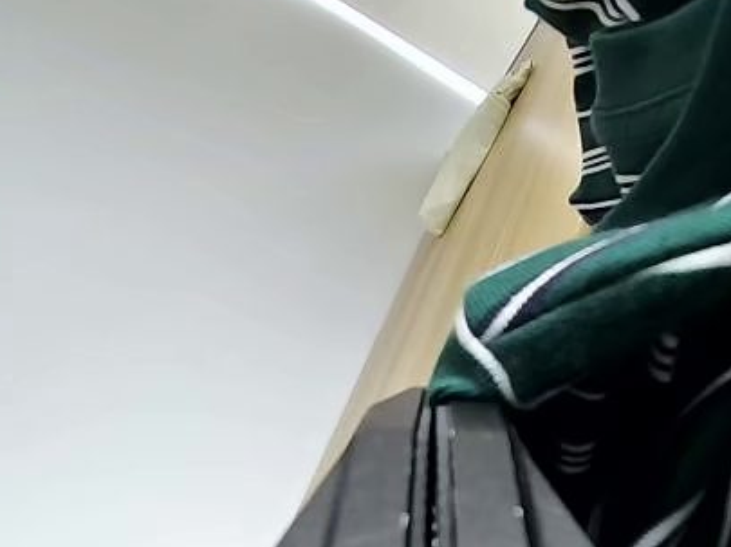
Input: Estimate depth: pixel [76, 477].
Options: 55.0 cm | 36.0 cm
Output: 55.0 cm
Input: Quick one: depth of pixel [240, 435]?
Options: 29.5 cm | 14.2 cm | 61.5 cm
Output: 61.5 cm
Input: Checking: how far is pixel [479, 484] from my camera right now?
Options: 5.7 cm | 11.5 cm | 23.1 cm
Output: 5.7 cm
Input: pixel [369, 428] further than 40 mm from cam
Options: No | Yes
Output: Yes
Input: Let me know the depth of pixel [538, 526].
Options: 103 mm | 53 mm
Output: 53 mm
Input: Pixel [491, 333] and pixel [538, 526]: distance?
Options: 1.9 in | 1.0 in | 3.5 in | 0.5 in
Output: 1.0 in
